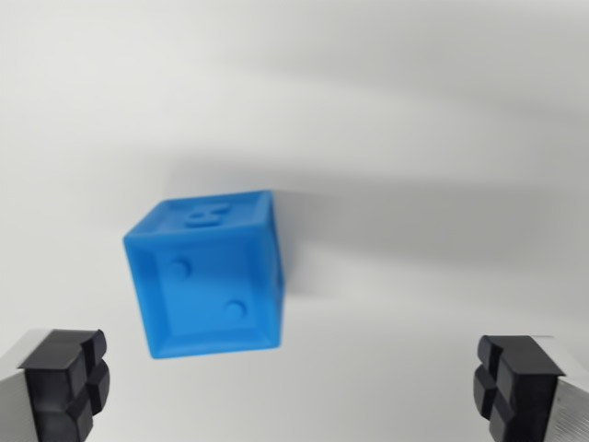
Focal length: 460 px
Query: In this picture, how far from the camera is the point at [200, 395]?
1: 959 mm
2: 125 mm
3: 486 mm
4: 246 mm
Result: 4
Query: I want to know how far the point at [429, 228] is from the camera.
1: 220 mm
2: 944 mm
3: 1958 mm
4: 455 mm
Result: 1
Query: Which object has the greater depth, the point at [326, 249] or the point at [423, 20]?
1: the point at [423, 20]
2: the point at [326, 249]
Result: 2
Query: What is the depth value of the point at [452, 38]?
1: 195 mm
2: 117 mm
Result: 1
